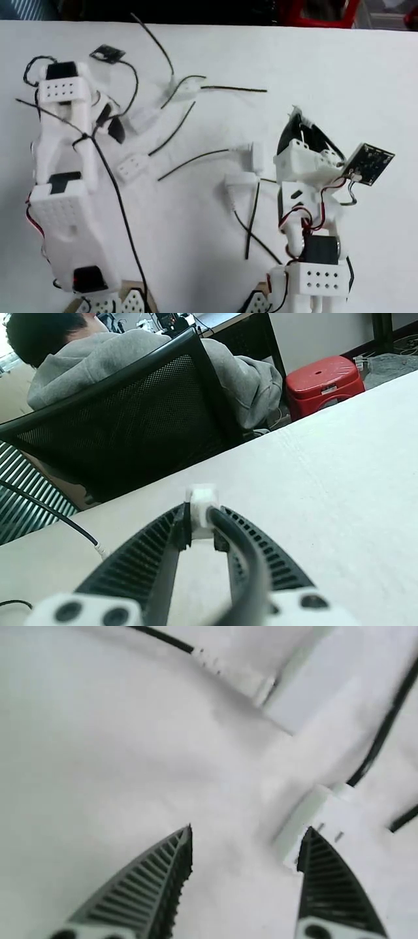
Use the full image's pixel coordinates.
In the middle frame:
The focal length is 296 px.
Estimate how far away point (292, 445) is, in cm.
42.6
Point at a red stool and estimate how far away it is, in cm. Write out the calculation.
Pixel: (323, 378)
Endpoints: (287, 398), (358, 369)
Size in pixels = sqrt((358 - 287)**2 + (398 - 369)**2) = 77 px
Real size ~ 23.1 cm
Depth = focal length * real size / size in pixels = 296 * 23.1 / 77 = 88.8 cm
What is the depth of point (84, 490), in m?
0.807
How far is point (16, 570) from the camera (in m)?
0.493
